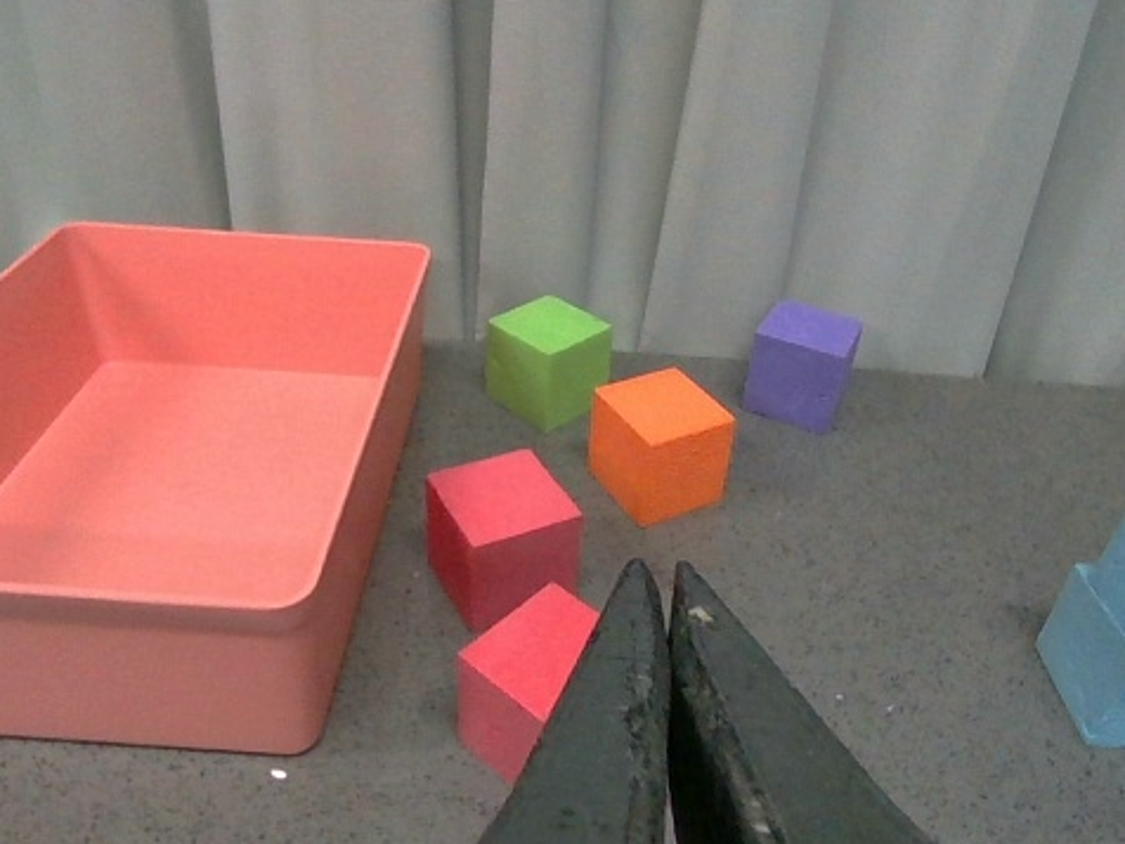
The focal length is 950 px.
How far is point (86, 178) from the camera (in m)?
0.658
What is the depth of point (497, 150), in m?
0.629
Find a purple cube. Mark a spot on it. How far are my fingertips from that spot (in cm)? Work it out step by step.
Where the fingertips would meet: at (654, 594), depth ≈ 10.2 cm
Purple cube: at (804, 343), depth ≈ 62.2 cm
Ahead = object depth - fingertip depth = 62.2 - 10.2 = 52.0 cm
Right of the fingertips ≈ 15.2 cm
Down from the fingertips ≈ -7.0 cm
Total distance = √(ahead² + right² + down²) = √(52.0² + 15.2² + (-7.0)²) = 54.6 cm
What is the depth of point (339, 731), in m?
0.417
